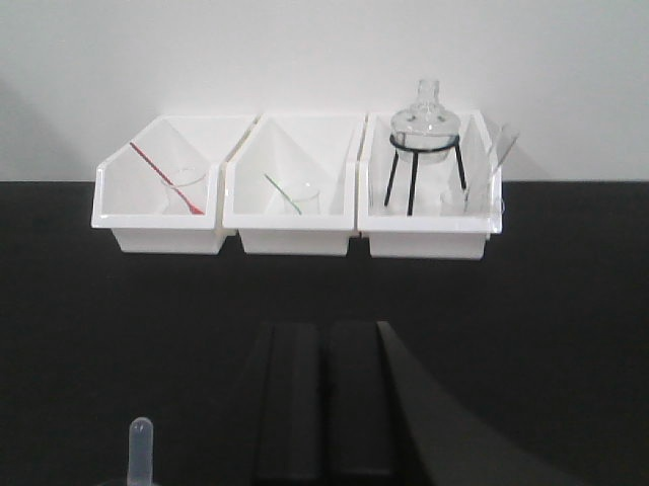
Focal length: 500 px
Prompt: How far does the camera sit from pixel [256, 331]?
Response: 49.9cm.

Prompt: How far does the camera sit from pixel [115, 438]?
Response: 40.5cm.

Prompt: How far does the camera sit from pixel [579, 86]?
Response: 65.8cm.

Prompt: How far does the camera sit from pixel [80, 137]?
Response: 79.1cm.

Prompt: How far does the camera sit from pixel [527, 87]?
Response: 66.7cm.

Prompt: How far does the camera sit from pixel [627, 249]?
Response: 57.5cm.

